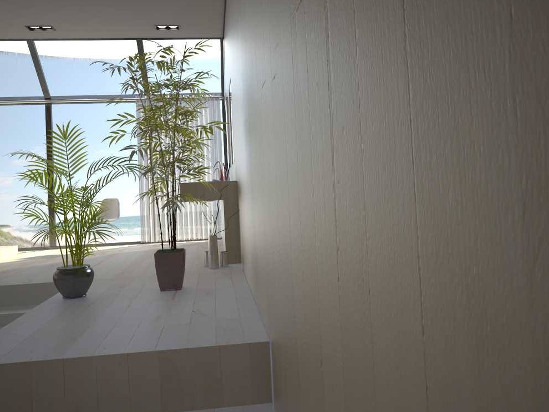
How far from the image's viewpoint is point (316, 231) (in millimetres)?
1077

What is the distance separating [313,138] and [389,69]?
0.47 metres

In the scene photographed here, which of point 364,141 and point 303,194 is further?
point 303,194

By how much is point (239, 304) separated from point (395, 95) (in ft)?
8.14

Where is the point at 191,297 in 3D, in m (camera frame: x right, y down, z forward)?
(-0.53, 0.58, 3.18)

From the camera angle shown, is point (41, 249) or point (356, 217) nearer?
point (356, 217)

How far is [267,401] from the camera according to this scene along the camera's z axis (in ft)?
7.15

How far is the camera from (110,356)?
6.88 feet

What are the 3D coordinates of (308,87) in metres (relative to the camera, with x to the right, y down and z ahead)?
(0.08, -0.26, 1.07)

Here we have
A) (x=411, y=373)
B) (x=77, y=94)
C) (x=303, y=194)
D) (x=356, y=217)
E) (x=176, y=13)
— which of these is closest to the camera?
(x=411, y=373)

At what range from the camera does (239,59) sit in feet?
11.1

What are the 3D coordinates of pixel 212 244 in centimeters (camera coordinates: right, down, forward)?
(-54, 33, 434)

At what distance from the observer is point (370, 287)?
717 mm

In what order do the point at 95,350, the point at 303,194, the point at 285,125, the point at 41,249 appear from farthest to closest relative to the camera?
1. the point at 41,249
2. the point at 95,350
3. the point at 285,125
4. the point at 303,194

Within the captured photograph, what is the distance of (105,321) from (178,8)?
12.9 feet

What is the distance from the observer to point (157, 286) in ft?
11.9

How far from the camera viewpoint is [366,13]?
66 cm

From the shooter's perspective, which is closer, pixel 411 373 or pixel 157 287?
pixel 411 373

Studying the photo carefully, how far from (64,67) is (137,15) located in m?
12.3

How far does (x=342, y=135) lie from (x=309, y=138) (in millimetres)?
278

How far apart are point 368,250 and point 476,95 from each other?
35 centimetres

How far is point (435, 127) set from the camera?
48cm

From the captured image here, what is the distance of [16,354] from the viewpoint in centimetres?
216
